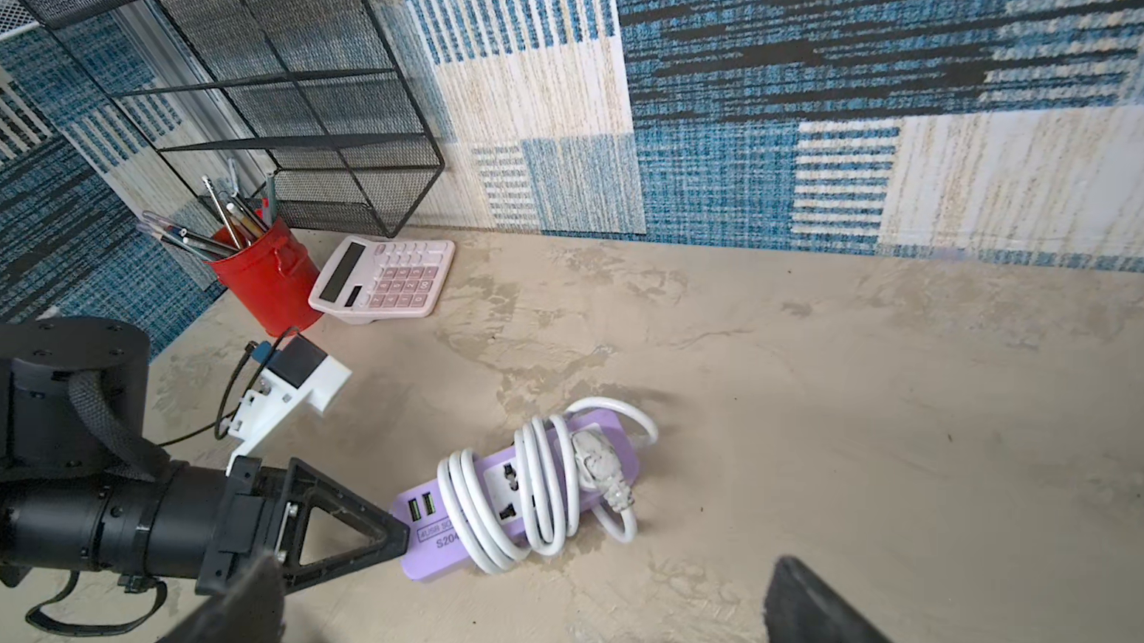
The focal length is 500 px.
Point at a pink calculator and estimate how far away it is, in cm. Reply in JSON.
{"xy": [379, 280], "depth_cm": 58.8}
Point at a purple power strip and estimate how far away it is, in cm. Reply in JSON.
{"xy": [439, 551], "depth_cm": 30.4}
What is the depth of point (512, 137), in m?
0.551
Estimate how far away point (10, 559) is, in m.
0.247
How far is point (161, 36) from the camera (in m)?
0.653
